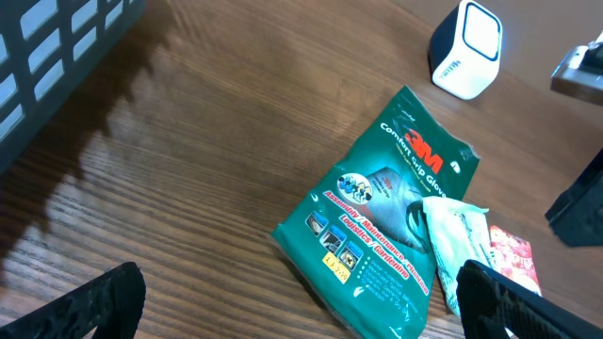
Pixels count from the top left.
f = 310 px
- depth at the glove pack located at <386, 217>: 0.258 metres
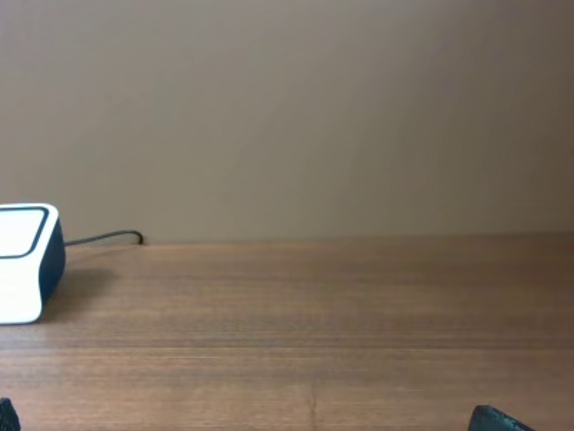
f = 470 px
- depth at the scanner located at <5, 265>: 0.450 metres
